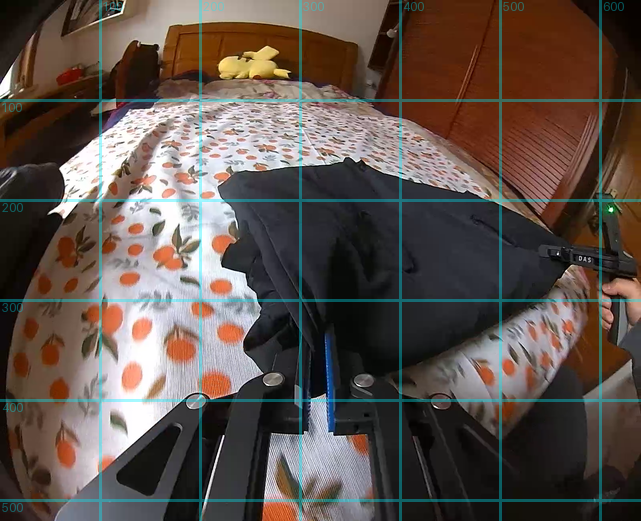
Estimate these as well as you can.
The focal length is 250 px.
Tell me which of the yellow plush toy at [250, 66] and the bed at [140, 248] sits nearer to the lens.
I'd say the bed.
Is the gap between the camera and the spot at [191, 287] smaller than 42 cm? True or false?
true
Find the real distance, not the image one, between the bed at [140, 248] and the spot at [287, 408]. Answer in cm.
23.6 cm
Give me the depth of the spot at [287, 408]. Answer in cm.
The camera is 6.7 cm from the spot at [287, 408].
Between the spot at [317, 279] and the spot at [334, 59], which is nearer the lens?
The spot at [317, 279] is nearer.
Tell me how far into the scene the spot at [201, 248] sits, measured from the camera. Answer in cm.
That's 23.1 cm.
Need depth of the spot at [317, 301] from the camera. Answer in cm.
Roughly 12.3 cm from the viewpoint.
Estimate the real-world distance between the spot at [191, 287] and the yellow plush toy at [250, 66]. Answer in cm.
I'd say 163.8 cm.
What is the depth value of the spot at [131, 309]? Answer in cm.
Estimated at 15.2 cm.
